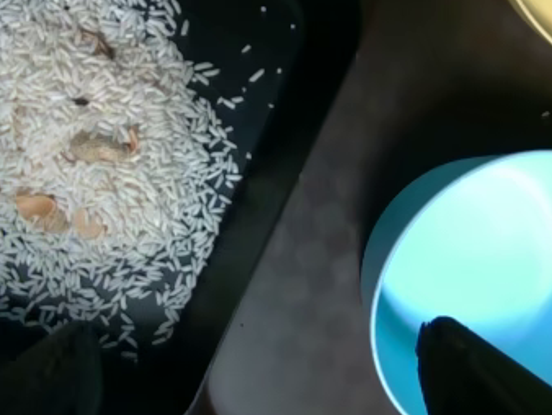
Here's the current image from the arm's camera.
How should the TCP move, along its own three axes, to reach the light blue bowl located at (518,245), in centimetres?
right: 11.9; down: 6.8; forward: 12.7
